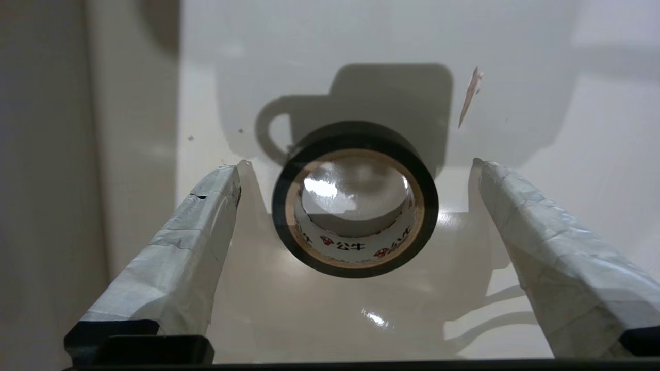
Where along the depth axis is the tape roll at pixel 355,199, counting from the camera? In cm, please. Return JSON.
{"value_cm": 14.6}
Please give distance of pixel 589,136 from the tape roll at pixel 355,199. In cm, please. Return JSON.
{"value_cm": 9.7}
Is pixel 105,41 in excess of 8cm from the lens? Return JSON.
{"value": true}
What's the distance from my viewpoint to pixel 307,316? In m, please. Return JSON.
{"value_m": 0.185}
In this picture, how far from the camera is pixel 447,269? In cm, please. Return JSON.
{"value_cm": 16.7}
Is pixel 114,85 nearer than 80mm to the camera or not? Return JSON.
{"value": false}
